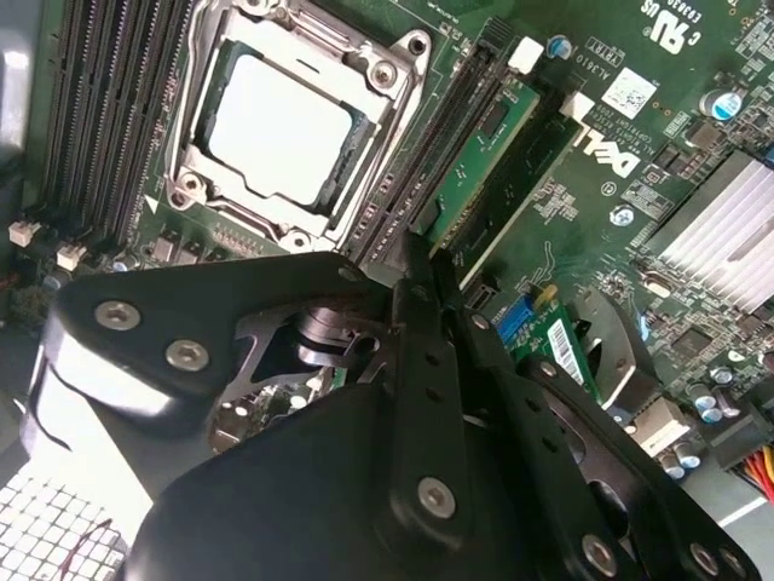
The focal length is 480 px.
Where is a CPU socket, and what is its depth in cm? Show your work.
Position in the image: (296, 111)
Opposite edges: (180, 95), (393, 150)
Size in pixels = √((393 - 180)² + (150 - 95)²) = 220 px
Actual size ≈ 7.8 cm
Depth = focal length · actual size / size in pixels = 480 · 7.8 / 220 = 17.0 cm
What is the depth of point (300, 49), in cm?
15.4
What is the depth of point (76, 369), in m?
0.070
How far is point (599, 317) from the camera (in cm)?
15.1
